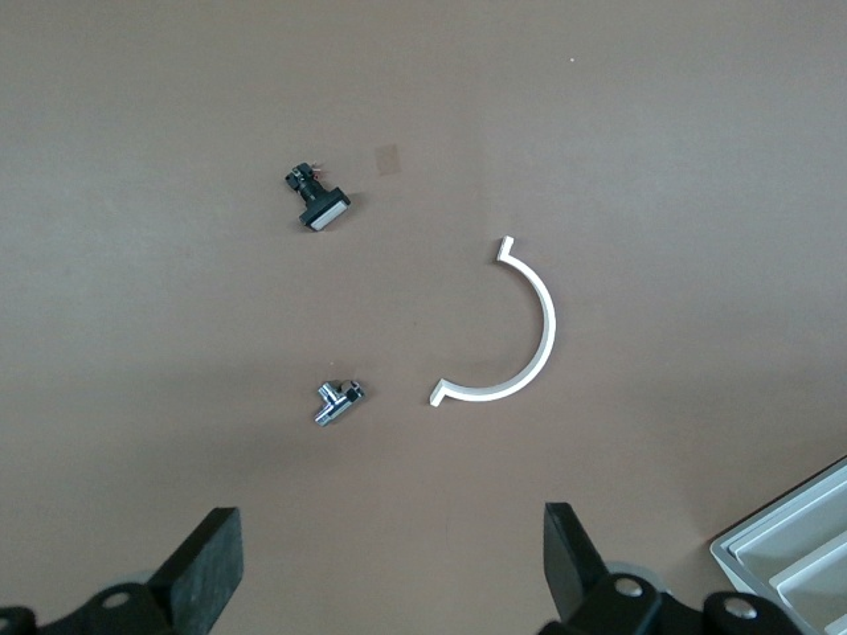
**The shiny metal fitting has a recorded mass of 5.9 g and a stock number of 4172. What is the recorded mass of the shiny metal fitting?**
The recorded mass of the shiny metal fitting is 5.9 g.

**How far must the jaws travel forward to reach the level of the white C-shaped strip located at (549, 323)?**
38.1 centimeters

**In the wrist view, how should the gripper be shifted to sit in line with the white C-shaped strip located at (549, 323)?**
right 13.8 centimeters; up 2.9 centimeters

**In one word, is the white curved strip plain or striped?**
Plain

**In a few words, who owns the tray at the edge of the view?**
The photo cannot show that.

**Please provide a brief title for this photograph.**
Small Parts Below a Gripper

